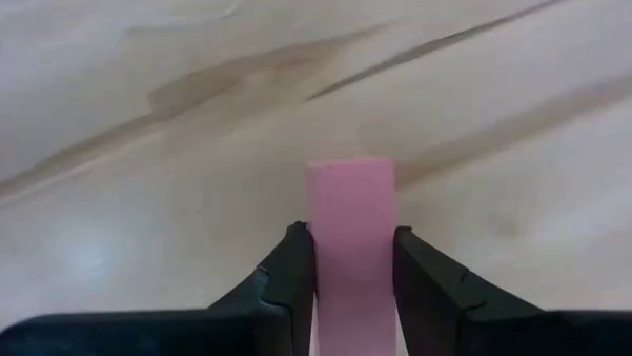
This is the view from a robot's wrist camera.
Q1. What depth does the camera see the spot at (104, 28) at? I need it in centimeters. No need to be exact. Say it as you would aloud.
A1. Twelve centimetres

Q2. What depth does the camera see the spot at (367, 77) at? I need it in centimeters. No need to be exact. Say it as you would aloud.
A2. Twelve centimetres

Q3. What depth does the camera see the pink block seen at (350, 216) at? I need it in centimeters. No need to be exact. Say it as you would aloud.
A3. Nine centimetres

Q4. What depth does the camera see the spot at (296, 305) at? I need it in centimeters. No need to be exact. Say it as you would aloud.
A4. Six centimetres

